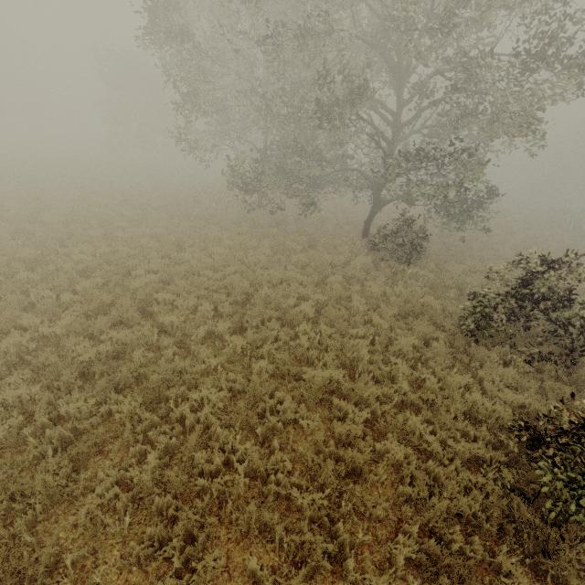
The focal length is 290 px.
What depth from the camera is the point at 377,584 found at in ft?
11.8

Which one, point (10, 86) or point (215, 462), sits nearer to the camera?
point (215, 462)

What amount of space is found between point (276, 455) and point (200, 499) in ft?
4.14

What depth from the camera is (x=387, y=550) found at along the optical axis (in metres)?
4.02

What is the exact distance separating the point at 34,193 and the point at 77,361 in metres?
17.5

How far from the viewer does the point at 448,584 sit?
12.0 ft

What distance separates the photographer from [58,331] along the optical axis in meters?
7.03

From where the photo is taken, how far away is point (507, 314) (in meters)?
9.88

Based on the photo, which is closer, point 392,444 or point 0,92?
point 392,444

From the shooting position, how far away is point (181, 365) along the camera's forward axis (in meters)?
6.54

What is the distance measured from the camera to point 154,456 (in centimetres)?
471

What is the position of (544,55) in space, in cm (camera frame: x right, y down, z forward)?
(732, -689, 850)

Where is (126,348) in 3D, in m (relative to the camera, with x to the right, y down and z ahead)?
(-3.92, 1.33, 6.92)

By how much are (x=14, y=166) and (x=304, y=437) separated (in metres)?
33.2

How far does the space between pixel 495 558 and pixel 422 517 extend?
1.11m

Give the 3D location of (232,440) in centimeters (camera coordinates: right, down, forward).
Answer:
(-104, 256, 507)

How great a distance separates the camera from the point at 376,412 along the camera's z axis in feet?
19.9

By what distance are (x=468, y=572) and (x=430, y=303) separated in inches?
303

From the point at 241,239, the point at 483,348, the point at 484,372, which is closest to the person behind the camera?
the point at 484,372

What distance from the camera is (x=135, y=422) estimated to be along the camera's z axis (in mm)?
5227

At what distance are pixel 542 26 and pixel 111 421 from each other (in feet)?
50.6

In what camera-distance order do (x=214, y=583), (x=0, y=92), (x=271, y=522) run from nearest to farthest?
(x=214, y=583) < (x=271, y=522) < (x=0, y=92)

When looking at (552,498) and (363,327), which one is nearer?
(552,498)
